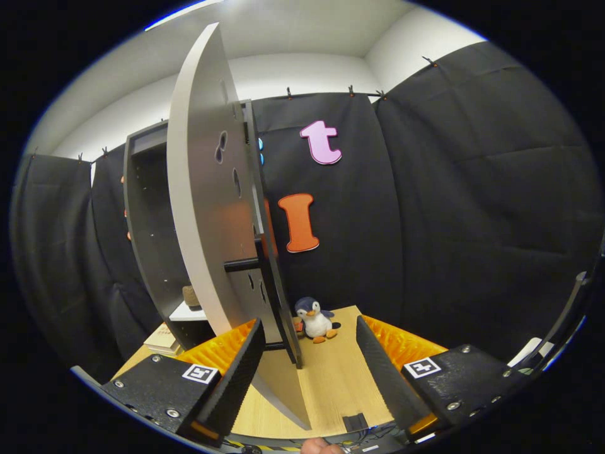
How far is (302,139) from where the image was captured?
898 mm

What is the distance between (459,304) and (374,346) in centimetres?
97.1

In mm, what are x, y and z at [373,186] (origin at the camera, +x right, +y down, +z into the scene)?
(326, -215, 900)

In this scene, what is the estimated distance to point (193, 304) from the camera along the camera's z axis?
49.2 centimetres

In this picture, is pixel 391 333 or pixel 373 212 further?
pixel 373 212

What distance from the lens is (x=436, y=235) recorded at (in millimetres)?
805

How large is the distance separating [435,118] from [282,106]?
75.6 cm

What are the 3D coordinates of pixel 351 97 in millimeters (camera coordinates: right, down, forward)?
(258, -803, 879)

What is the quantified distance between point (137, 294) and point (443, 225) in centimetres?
161.9

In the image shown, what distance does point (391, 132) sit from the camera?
90.0 centimetres

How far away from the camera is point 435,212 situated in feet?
2.609

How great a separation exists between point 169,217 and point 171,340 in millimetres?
544

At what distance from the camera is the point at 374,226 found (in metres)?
0.913

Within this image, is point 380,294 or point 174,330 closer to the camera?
point 174,330

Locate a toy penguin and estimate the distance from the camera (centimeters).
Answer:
[314,320], 71.6 centimeters

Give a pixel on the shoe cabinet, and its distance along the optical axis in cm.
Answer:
(148, 233), 49.1 cm

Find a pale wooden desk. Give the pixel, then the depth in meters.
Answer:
(331, 384), 0.433 meters

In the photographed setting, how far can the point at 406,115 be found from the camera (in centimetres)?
80.9

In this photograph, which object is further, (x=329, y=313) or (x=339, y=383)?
(x=329, y=313)

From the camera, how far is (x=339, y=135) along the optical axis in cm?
89.8
